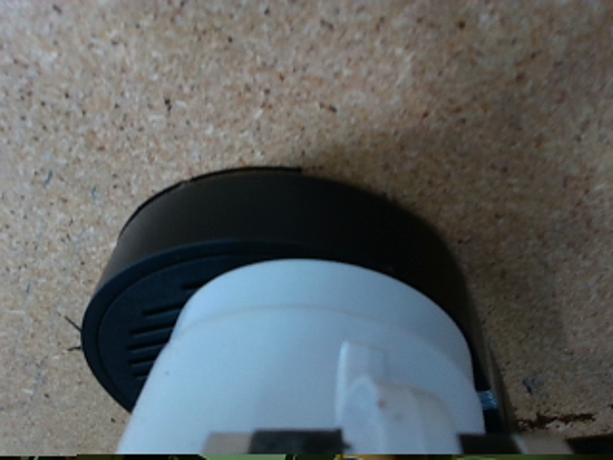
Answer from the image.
the speckled desk near (154,87) distance to camera: 0.15 metres
range to the spot at pixel (416,71): 0.14 metres
the spot at pixel (393,282) camera depth: 0.14 metres
camera depth of the spot at pixel (106,439): 0.28 metres
